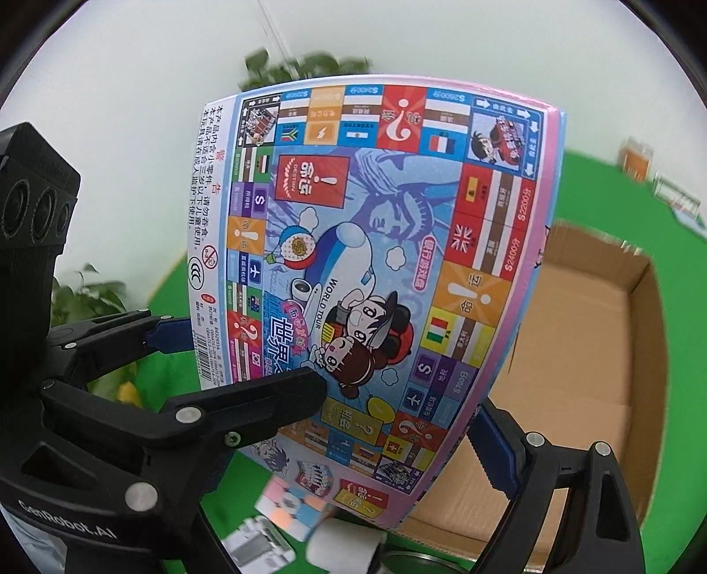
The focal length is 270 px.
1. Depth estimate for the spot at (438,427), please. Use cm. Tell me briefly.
About 8.2 cm from the camera.
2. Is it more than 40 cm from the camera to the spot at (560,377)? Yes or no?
no
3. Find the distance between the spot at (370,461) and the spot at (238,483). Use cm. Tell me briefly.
28.1 cm
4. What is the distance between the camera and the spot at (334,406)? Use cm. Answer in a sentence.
I'd estimate 9.7 cm.
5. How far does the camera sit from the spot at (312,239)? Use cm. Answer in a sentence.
The camera is 8.4 cm from the spot at (312,239).
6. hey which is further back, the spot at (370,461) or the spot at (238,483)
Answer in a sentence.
It would be the spot at (238,483).
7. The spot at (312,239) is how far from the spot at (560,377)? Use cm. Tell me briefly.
roughly 29.1 cm
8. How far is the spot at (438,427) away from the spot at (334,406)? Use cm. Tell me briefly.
Approximately 3.9 cm.
